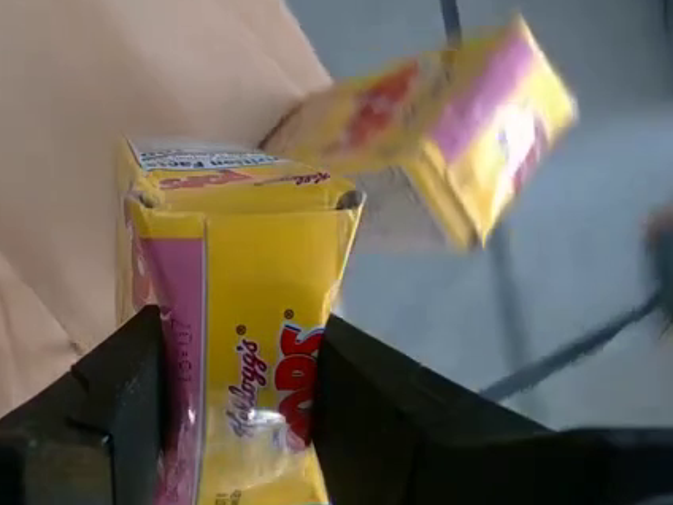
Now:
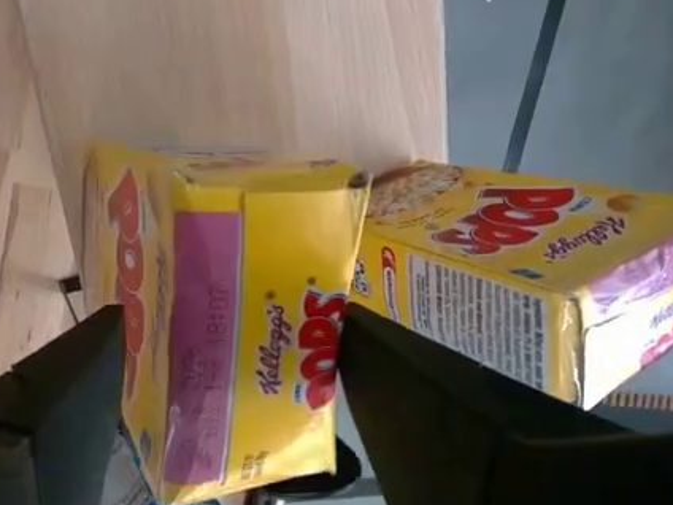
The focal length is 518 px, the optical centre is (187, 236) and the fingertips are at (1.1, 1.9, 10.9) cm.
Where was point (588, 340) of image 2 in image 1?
[450, 181]
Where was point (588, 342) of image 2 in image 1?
[452, 182]
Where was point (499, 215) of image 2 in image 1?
[369, 112]
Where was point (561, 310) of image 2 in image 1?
[419, 169]
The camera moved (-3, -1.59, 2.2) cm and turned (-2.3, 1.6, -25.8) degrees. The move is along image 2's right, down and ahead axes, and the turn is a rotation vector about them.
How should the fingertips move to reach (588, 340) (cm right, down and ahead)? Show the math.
Same point in image 1: (450, 181)
Lens distortion: small
With the camera's turn undone = (450, 181) rotated by (2.3, -1.6, 25.8) degrees = (435, 277)
Parallax in x = 435 - 588 = -153 px
Pixels from centre = 435 - 187 = 248 px
Depth = (focal length × move right - pixels from centre × move ahead) / parallax = (518 × (-3) - 248 × 2.2) / (-153) = (-1554 - 545.6) / (-153) = -2099.6 / (-153) = 13.7 cm
Right of the camera = (x - centre x) × depth / focal length = (588 - 187) × 13.7 / 518 = 10.6 cm
Down from the camera = (y - centre y) × depth / focal length = (340 - 236) × 13.7 / 518 = 2.8 cm
From the fingertips = (right, down, depth) - fingertips = (10.6, 2.8, 13.7) - (1.1, 1.9, 10.9) = (9.5, 0.9, 2.8) cm
If I closed now, would that point be between the fingertips? no
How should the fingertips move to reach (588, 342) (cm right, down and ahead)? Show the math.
Same point in image 1: (452, 182)
Lens distortion: small
With the camera's turn undone = (452, 182) rotated by (2.3, -1.6, 25.8) degrees = (436, 279)
Parallax in x = 436 - 588 = -152 px
Pixels from centre = 436 - 187 = 249 px
Depth = (focal length × move right - pixels from centre × move ahead) / parallax = (518 × (-3) - 249 × 2.2) / (-152) = (-1554 - 547.8) / (-152) = -2101.8 / (-152) = 13.8 cm
Right of the camera = (x - centre x) × depth / focal length = (588 - 187) × 13.8 / 518 = 10.7 cm
Down from the camera = (y - centre y) × depth / focal length = (342 - 236) × 13.8 / 518 = 2.8 cm
From the fingertips = (right, down, depth) - fingertips = (10.7, 2.8, 13.8) - (1.1, 1.9, 10.9) = (9.6, 0.9, 2.9) cm
If I closed now, would that point be between the fingertips? no
